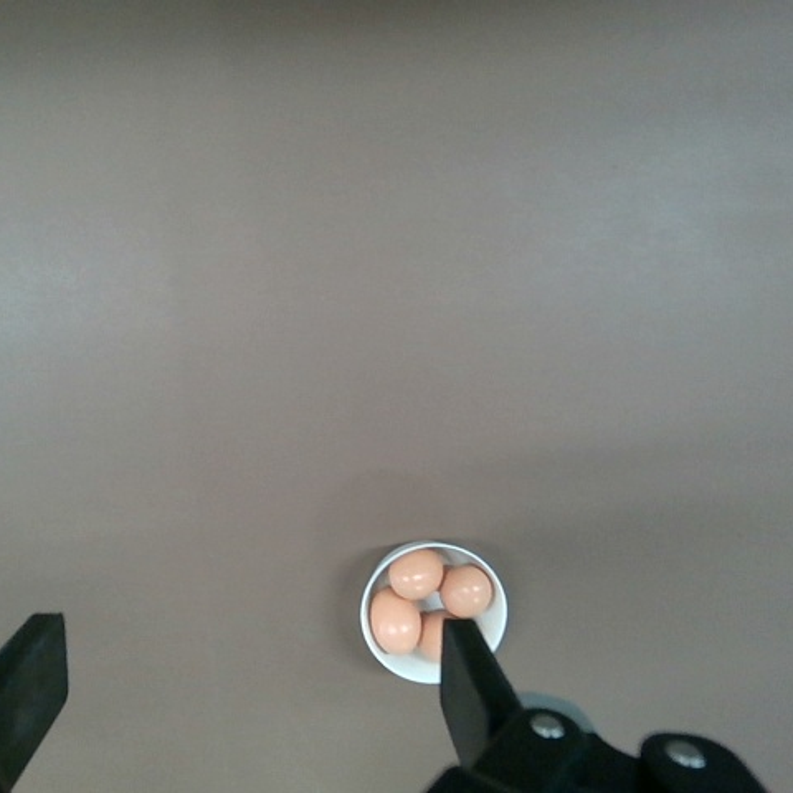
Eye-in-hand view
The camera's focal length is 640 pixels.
The bowl located at [413, 668] sits 521mm from the camera.
For the egg located at [394, 615], the width is 40mm.
